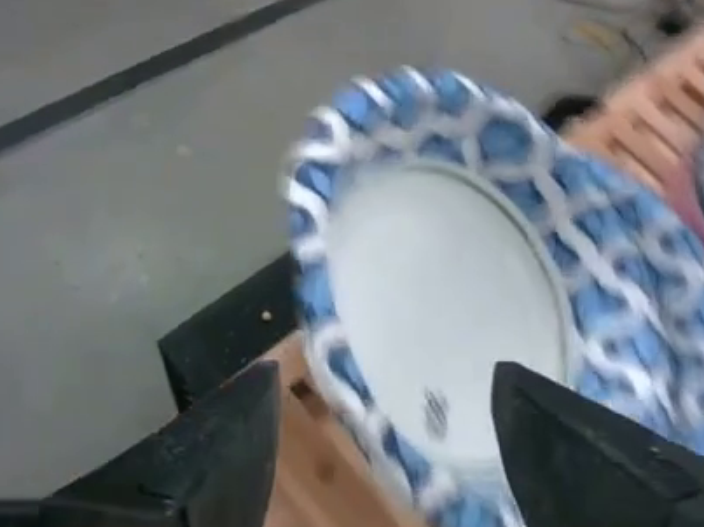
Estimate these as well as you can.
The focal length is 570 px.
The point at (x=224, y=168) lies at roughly 1.37 m from the camera.
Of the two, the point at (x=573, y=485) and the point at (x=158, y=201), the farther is the point at (x=158, y=201).
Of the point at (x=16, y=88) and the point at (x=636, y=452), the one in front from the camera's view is the point at (x=636, y=452).
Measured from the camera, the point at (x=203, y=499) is 0.06 m away.
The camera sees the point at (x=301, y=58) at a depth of 1.57 m.
